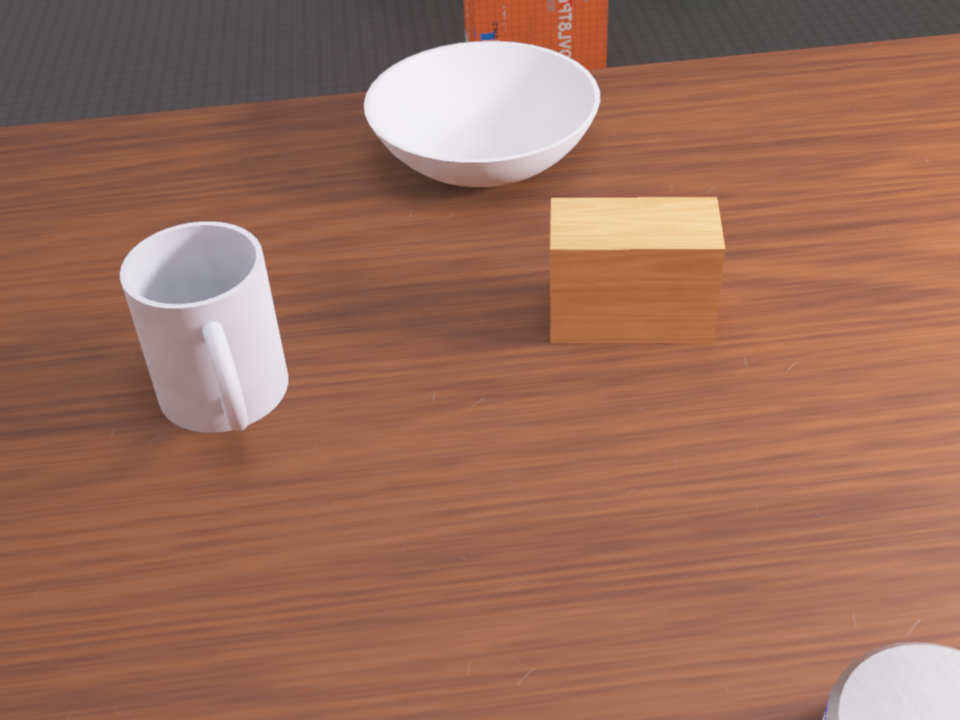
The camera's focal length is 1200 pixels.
The block at pixel (635, 270) or the bowl at pixel (482, 111), farther from camera? Answer: the bowl
How far back from the lens is the point at (832, 698)? Answer: around 474 mm
How far do you reckon the bowl at pixel (482, 111) is from the mug at pixel (206, 325)? Answer: around 345 mm
From this vantage point, how far off is the mug at pixel (206, 325)? Answer: around 595 mm
nearer the camera? the point at (708, 315) or the point at (466, 137) Answer: the point at (708, 315)
